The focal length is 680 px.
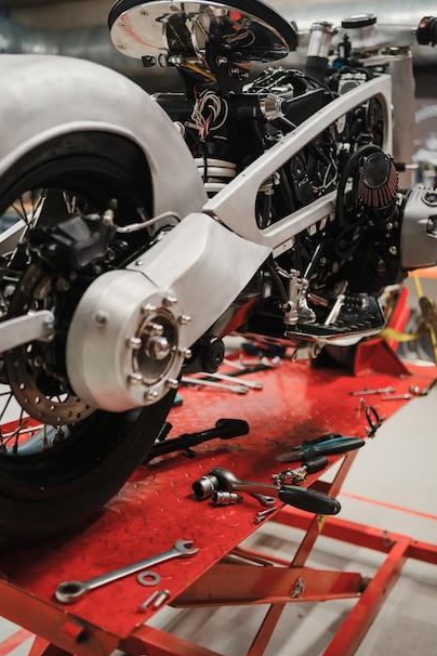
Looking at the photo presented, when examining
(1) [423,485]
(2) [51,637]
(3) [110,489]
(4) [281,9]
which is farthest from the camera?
(4) [281,9]

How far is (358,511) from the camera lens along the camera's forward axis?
2.79 meters

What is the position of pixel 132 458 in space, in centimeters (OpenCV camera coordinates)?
(-18, 27, 140)

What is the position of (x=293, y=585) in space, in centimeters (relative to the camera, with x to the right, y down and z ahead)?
(18, 62, 163)

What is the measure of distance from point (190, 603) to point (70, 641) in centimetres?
29

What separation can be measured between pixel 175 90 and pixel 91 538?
125 centimetres

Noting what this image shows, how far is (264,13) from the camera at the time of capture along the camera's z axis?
1.47 metres

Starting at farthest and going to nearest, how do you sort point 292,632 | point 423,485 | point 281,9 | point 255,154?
point 281,9
point 423,485
point 292,632
point 255,154

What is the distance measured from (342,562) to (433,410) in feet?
5.78

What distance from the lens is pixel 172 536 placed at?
1.36 m

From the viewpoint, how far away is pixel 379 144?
236 centimetres

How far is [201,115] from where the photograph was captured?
1662mm

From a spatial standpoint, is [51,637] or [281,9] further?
[281,9]

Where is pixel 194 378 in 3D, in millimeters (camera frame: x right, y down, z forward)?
(-92, 190, 2547)

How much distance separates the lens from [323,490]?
6.42 feet

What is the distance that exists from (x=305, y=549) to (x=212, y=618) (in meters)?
0.51

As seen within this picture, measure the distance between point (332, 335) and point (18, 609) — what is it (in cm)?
100

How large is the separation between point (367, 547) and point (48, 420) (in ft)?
5.05

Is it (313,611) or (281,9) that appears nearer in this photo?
(313,611)

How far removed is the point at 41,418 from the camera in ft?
4.07

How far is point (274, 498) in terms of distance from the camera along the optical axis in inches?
58.9

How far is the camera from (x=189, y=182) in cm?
139

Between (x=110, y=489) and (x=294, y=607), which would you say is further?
(x=294, y=607)
